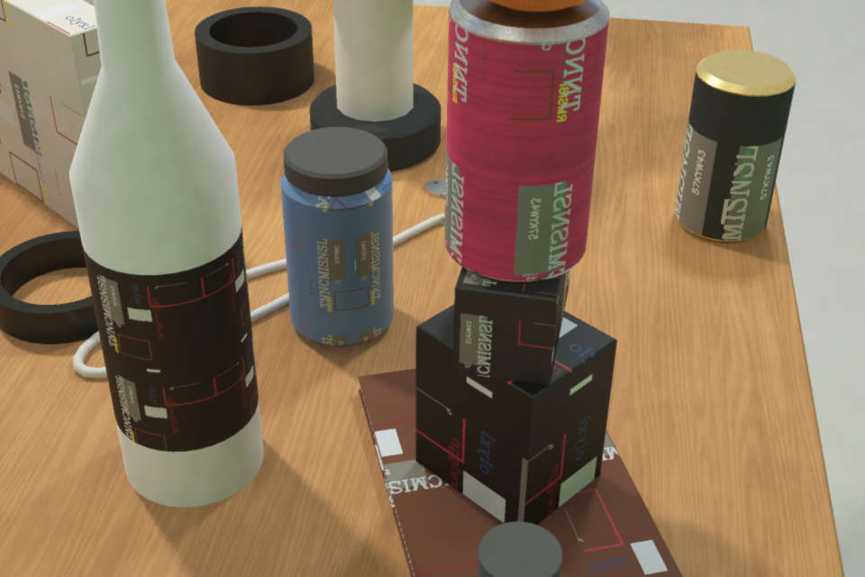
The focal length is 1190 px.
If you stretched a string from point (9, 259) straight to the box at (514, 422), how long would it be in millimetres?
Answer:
389 millimetres
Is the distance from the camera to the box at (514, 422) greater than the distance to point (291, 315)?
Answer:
no
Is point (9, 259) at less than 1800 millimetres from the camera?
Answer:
yes
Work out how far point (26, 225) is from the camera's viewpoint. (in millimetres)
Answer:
858 millimetres
